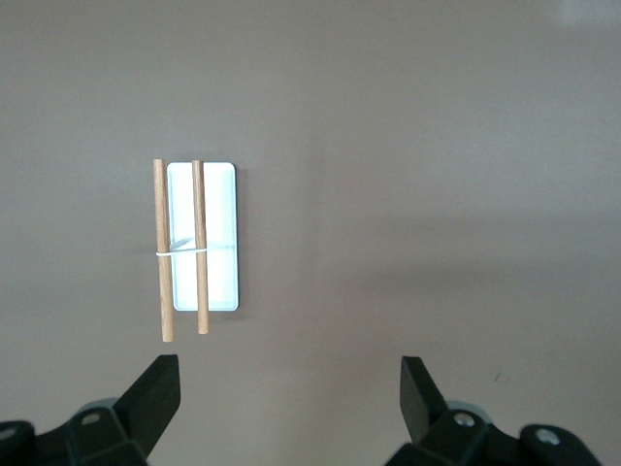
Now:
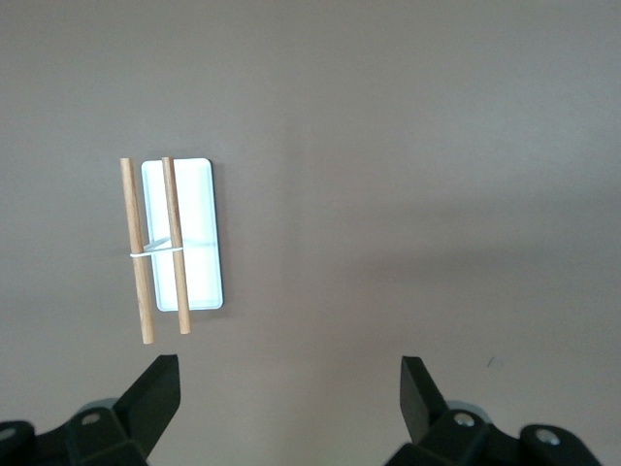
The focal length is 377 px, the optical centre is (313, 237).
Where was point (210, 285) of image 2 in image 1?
[226, 287]
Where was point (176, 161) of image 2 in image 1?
[205, 165]
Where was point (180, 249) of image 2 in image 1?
[204, 250]
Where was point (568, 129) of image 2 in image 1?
[582, 152]
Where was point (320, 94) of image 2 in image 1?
[345, 107]
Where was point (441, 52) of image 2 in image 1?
[463, 73]
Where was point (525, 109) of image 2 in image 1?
[542, 131]
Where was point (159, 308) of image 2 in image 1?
[175, 307]
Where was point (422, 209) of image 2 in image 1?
[438, 222]
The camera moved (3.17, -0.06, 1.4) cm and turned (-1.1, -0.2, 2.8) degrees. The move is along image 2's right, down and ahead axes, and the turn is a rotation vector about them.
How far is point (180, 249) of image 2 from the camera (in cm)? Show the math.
In image 1: (204, 250)
Lens distortion: small
Corrected for the turn = (204, 250) rotated by (1.1, 0.2, -2.8) degrees = (206, 248)
Disparity in x = 206 - 180 = 26 px
Pixels from centre = 206 - 313 = -107 px
Depth = (focal length × move right - pixels from centre × move ahead) / disparity = (377 × 3.17 - (-107) × 1.4) / 26 = (1195.09 - (-149.8)) / 26 = 1344.89 / 26 = 51.7 cm
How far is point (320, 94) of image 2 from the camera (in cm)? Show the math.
In image 1: (345, 107)
Lens distortion: small
Corrected for the turn = (345, 107) rotated by (1.1, 0.2, -2.8) degrees = (340, 97)
Disparity in x = 340 - 320 = 20 px
Pixels from centre = 340 - 313 = 27 px
Depth = (focal length × move right - pixels from centre × move ahead) / disparity = (377 × 3.17 - 27 × 1.4) / 20 = (1195.09 - 37.8) / 20 = 1157.29 / 20 = 57.9 cm
